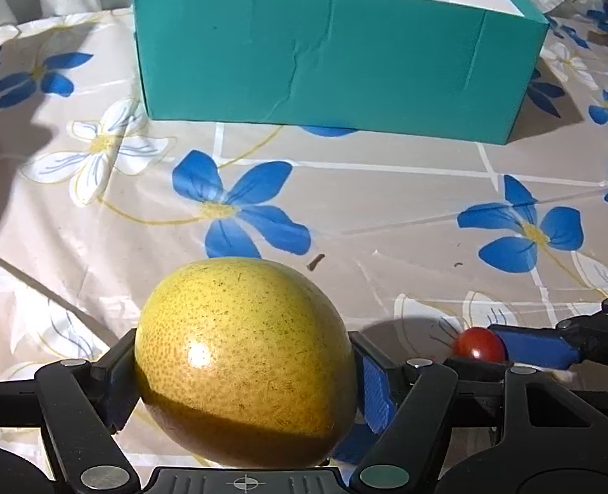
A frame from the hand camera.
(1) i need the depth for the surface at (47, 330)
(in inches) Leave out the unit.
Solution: 8.4
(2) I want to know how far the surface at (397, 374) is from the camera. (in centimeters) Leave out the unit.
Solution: 10.8
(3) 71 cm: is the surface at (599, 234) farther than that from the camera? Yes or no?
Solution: No
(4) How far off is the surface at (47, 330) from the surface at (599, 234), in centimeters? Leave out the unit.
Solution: 36.5
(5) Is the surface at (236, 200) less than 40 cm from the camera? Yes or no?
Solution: Yes
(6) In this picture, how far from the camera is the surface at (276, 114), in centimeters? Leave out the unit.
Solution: 33.2
